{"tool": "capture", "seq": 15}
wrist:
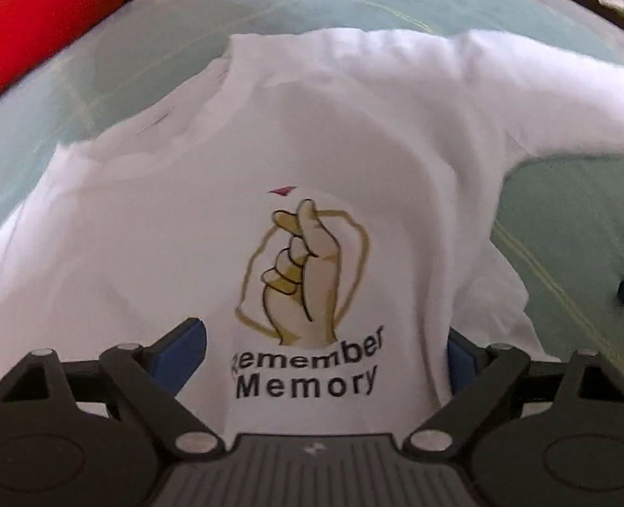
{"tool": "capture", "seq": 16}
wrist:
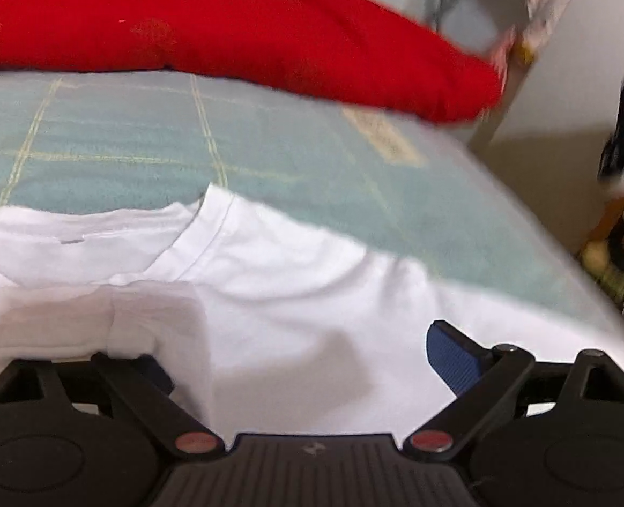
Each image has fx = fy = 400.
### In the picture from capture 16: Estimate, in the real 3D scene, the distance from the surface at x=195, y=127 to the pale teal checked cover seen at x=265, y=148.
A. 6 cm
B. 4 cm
A. 6 cm

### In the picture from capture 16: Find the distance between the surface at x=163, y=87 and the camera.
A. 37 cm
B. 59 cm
A. 37 cm

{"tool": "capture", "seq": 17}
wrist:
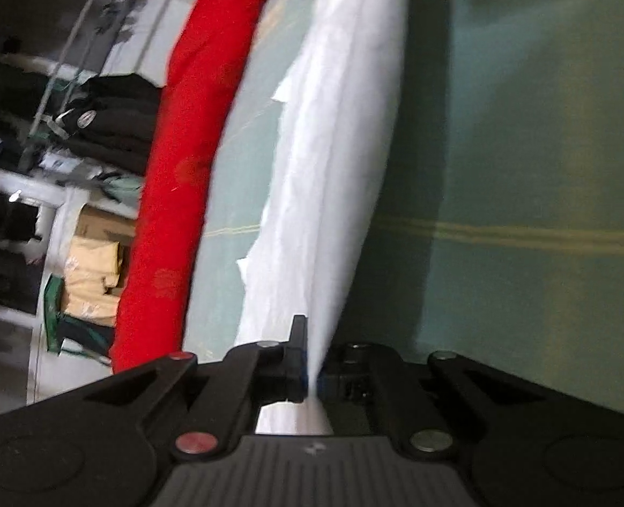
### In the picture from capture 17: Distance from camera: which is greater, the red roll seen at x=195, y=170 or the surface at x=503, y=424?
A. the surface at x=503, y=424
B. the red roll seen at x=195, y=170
B. the red roll seen at x=195, y=170

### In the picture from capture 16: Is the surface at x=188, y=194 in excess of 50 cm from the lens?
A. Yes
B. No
B. No

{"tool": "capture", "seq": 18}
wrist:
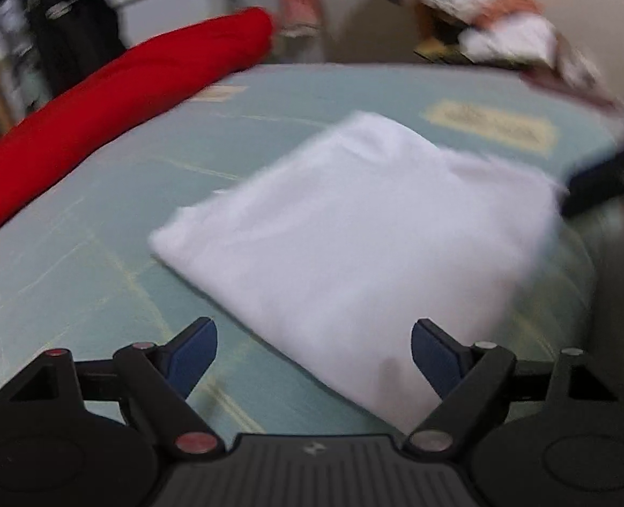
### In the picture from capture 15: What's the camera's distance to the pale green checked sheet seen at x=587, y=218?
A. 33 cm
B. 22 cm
B. 22 cm

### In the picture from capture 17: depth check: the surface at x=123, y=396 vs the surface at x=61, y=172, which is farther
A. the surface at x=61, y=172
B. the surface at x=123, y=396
A. the surface at x=61, y=172

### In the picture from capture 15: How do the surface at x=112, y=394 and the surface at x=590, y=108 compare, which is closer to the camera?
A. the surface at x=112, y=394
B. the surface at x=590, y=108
A. the surface at x=112, y=394

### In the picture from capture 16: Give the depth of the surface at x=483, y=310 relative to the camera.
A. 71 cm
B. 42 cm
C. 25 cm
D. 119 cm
C. 25 cm

